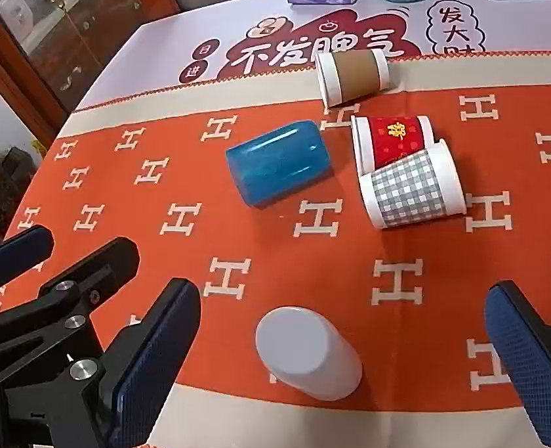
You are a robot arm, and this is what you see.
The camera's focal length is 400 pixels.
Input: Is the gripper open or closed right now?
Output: Open
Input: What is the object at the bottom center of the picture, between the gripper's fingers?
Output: A plain white cup
Input: Which lies at the greater depth: the white cup at column 309, row 351 or the spot at pixel column 423, row 303?
Output: The spot at pixel column 423, row 303
Input: How far does the spot at pixel column 40, row 203 lie from the point of view of this shot?
Output: 63.9 cm
Input: is the camera less than 30 cm away from the spot at pixel column 131, row 213
True or false?
Output: False
Input: Can you tell how far the spot at pixel column 46, row 131 is from the camera?
Output: 137.6 cm
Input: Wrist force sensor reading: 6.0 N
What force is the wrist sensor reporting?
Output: 6.0 N
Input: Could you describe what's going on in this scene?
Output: Several cups are scattered on a table covered with an orange cloth that has a repeating pale H pattern. Most of them lie on their sides, including a blue one and some with printed designs, while a plain white one sits nearer the camera. Black gripper parts reach in from the left and right edges, and a pale area with Chinese writing is visible at the top.
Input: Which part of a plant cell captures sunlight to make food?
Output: The chloroplast
